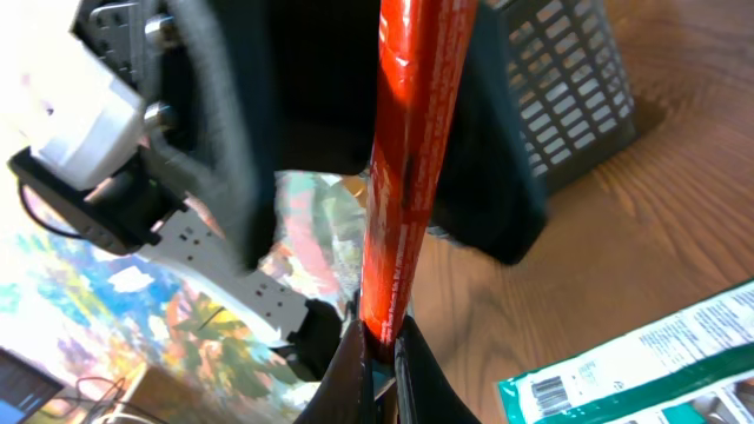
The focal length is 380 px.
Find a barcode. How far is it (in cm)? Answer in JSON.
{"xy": [548, 390], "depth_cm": 36.7}
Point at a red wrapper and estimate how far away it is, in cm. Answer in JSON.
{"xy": [425, 27], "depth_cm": 4.6}
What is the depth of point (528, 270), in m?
0.506
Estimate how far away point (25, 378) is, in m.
1.382
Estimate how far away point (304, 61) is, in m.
0.111
